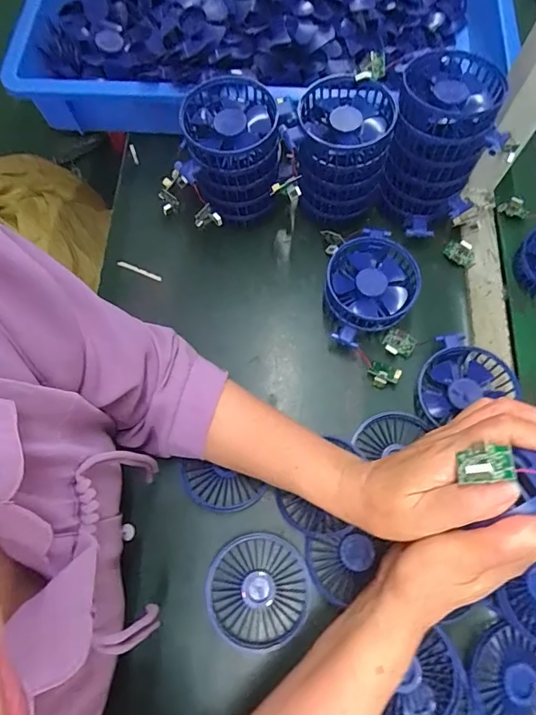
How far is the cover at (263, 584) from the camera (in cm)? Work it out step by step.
Edge pixels: (258, 531), (258, 651)
Actual size: about 10.5 cm
Size in the image = 651 - 531 = 120 px
Focal length: about 460 px
Depth = focal length * actual size / size in the image = 460 * 10.5 / 120 = 40.2 cm
